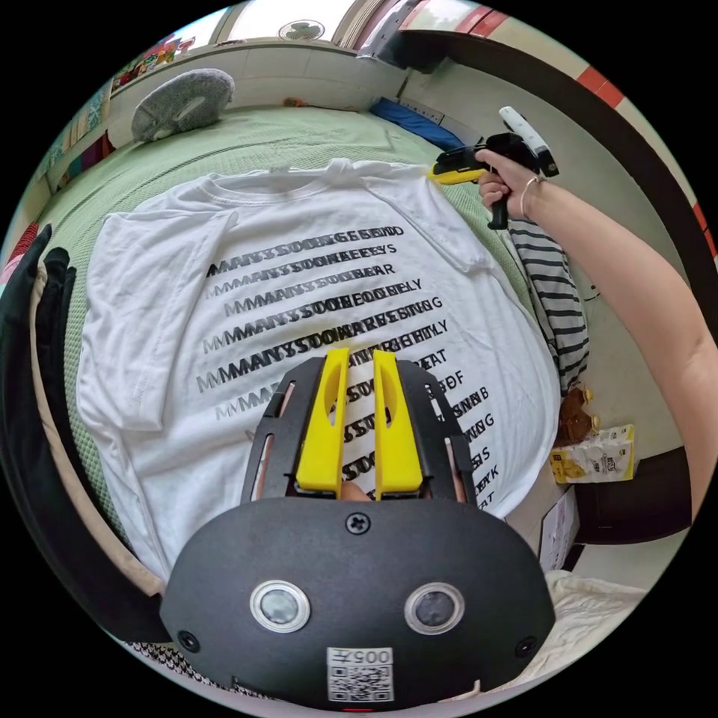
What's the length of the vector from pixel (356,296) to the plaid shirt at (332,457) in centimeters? I can't answer that: there isn't a plaid shirt in the photo.
Tell me how far into the scene pixel (286,247) sits, measured from the camera. I need it in centimeters. I'd estimate 23.2 centimetres.
In the actual world, pixel (464,402) is how far from the white short sleeve shirt at (247,299) in centimeters? 27.5 centimetres
